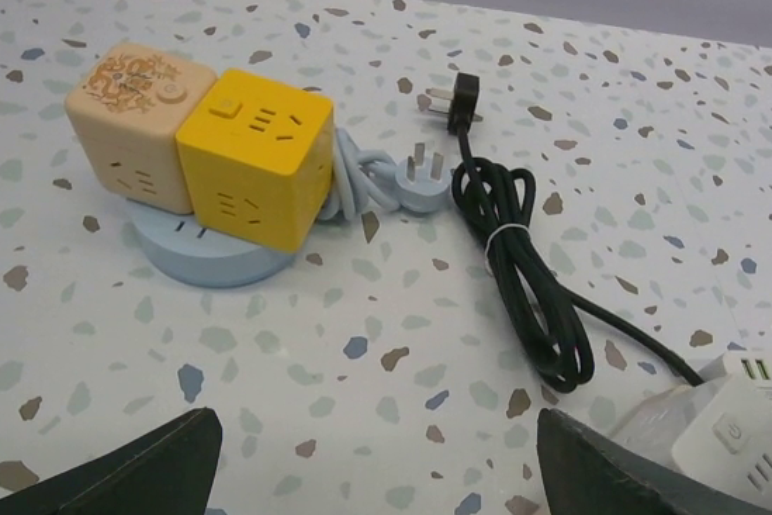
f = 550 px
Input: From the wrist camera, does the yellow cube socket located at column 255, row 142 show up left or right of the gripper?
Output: Confirmed: left.
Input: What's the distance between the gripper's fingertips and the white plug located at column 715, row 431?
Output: The gap is 0.136 meters.
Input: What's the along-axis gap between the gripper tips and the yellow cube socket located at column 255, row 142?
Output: 0.153 meters.
